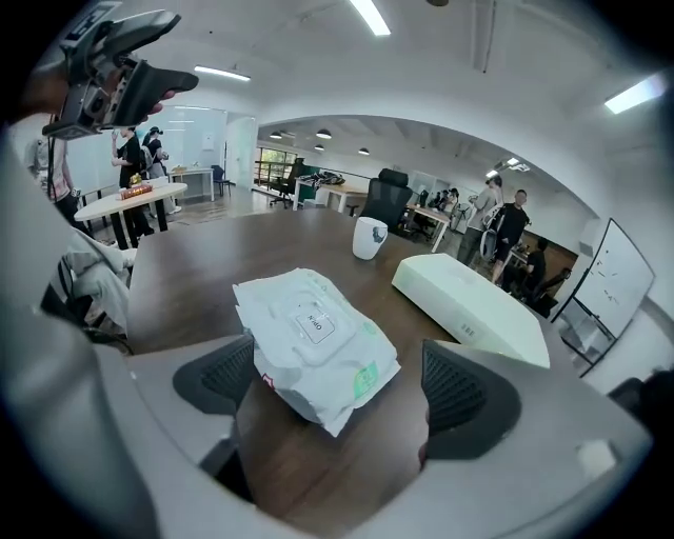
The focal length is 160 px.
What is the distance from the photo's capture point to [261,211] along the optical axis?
2964 mm

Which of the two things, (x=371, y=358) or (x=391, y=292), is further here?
(x=391, y=292)

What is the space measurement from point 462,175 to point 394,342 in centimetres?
568.2

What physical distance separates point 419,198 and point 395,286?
4.077 m

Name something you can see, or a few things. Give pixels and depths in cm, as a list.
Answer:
- pack (316, 337): 15.2 cm

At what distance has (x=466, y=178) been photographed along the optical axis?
11.842 feet

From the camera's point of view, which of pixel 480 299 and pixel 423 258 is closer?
pixel 480 299

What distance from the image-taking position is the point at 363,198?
8.028ft

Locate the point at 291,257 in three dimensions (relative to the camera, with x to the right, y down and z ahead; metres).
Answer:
(-0.104, -0.014, 0.347)

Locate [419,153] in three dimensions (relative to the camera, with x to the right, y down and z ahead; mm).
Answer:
(2423, -3257, 3808)

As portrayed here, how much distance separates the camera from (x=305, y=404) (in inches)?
4.03

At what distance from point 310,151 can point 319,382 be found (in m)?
6.094

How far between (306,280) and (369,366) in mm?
133

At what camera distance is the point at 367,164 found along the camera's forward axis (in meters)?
4.479

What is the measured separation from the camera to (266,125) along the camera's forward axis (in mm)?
3577

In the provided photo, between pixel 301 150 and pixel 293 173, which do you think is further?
pixel 301 150

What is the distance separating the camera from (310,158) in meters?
4.818

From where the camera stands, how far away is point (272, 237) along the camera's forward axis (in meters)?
0.414
